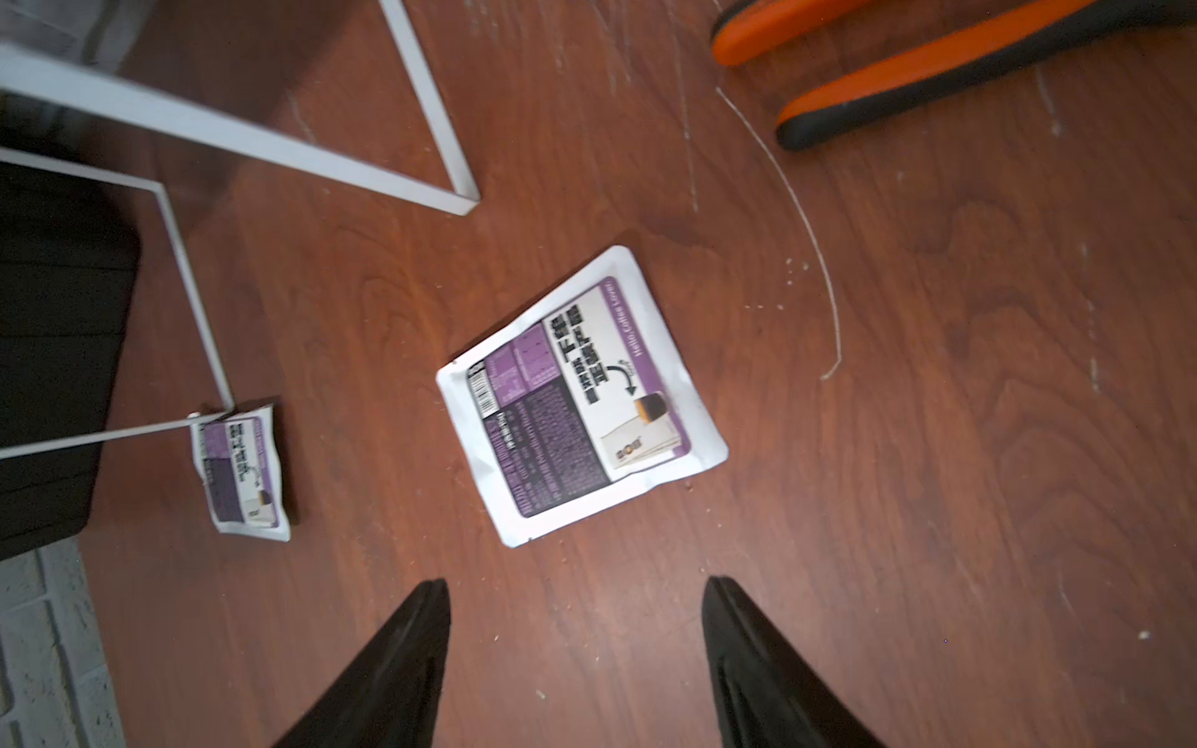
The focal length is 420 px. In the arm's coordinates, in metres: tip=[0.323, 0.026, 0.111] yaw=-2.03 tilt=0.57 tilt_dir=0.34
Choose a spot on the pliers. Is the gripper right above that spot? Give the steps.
Pliers: at (1045, 27)
Going straight down, the gripper lands at: (677, 473)
Error right in the picture ≈ 0.102 m
Error up in the picture ≈ 0.136 m
Picture right, in the arm's axes = (cos(yaw), sin(yaw)) = (cos(-2.03), sin(-2.03)) = (-0.443, -0.896)
Picture up, in the arm's axes = (-sin(yaw), cos(yaw)) = (0.896, -0.443)
Move = error right × picture right + error up × picture up = 0.102 × (-0.443, -0.896) + 0.136 × (0.896, -0.443) = (0.077, -0.152) m
Target = tip + move = (0.323, 0.026) + (0.077, -0.152) = (0.400, -0.126) m
Length of the move = √(0.077² + (-0.152)²) = 0.170 m
Lined up (within 0.02 m)? 0.170 ≥ 0.02, so no
